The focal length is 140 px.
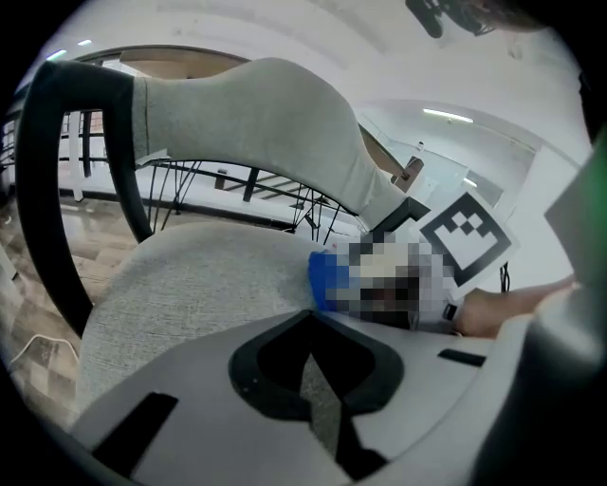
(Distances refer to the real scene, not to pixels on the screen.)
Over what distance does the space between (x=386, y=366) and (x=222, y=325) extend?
0.129 meters

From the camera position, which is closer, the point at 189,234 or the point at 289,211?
the point at 189,234

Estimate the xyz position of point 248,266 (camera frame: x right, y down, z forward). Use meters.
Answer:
(-0.077, 0.031, 0.183)

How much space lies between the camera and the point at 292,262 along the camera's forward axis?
0.228 m

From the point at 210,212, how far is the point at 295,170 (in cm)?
82.1

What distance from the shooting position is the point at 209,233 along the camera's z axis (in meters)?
0.198

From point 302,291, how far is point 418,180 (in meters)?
4.207

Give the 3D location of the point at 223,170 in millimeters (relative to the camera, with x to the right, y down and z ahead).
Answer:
(-1276, -1113, 1878)

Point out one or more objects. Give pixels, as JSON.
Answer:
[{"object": "blue cloth", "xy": [326, 278]}]

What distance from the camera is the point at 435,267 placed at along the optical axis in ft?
0.262

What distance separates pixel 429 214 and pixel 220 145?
0.319 metres

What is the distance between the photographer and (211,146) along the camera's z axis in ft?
0.644

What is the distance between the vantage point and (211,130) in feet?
0.586

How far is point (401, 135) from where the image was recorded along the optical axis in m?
3.022

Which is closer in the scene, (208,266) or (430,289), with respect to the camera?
(430,289)

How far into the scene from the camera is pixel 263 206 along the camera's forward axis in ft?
3.631

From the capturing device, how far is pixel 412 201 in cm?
25.3

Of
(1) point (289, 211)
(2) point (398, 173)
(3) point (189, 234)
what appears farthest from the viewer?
(1) point (289, 211)
